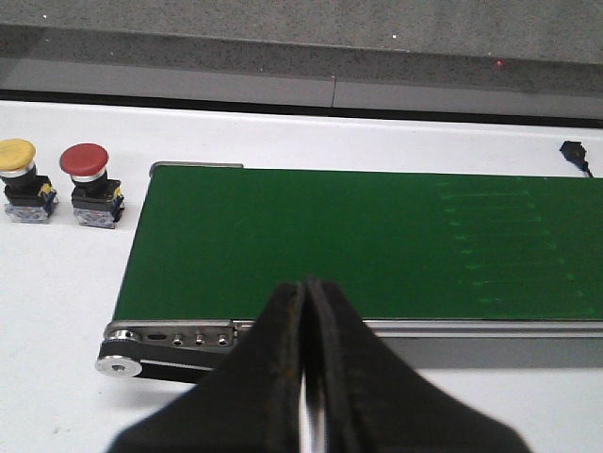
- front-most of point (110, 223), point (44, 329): Point (44, 329).
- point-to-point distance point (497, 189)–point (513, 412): 18.2 cm.
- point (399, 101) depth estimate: 58.1 cm.
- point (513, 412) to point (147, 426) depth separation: 28.5 cm.
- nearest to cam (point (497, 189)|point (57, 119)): Point (497, 189).
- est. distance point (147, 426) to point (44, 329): 35.8 cm.
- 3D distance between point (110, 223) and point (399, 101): 36.5 cm.
